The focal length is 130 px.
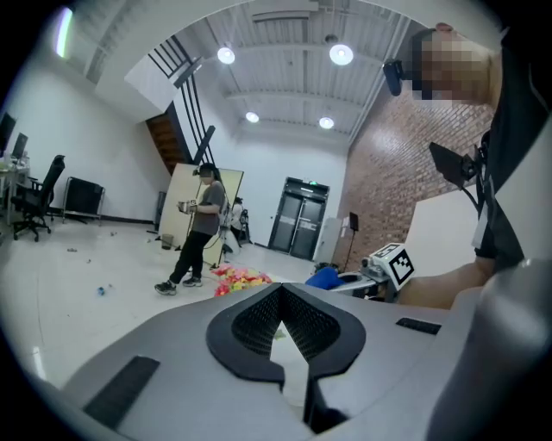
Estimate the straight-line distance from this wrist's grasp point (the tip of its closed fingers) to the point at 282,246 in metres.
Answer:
5.512

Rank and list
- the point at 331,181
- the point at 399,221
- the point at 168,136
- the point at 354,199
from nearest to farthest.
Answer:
1. the point at 399,221
2. the point at 168,136
3. the point at 354,199
4. the point at 331,181

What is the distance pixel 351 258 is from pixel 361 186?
1990mm

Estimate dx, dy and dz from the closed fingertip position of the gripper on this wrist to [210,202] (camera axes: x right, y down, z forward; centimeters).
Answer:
(-76.7, -22.0, 119.7)

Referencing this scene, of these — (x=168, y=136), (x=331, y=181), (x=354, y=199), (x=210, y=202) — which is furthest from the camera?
(x=331, y=181)

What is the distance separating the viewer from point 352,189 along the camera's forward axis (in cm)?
400.2

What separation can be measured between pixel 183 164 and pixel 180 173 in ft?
0.685

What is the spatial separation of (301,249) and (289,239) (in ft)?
2.134

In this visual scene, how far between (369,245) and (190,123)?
492.5 centimetres

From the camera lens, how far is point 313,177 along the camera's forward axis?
5503 mm

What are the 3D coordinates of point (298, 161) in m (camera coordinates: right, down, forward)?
(0.844, -2.585, 5.617)

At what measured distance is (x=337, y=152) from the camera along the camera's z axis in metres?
5.444

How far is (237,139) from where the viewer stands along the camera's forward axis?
6029 millimetres

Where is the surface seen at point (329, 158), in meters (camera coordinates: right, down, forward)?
(2.235, -2.769, 5.474)

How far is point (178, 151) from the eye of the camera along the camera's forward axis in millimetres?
2729

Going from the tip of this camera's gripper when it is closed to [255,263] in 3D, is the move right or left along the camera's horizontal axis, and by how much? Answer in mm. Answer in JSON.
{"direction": "left", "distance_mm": 648}

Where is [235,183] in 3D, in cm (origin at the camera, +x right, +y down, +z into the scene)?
(-82.2, -64.3, 225.9)

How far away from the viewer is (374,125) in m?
2.745

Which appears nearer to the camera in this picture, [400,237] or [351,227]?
[400,237]

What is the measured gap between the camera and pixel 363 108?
3326 millimetres

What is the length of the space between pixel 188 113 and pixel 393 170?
4624mm

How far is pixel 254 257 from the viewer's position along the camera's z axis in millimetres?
3762

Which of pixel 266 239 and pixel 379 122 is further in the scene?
pixel 266 239

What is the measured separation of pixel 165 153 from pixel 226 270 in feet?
15.494

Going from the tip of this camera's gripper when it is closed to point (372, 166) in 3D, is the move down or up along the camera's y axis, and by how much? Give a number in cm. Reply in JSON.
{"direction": "up", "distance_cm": 135.2}

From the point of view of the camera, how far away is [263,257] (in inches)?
157.39

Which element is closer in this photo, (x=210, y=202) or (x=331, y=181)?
(x=210, y=202)
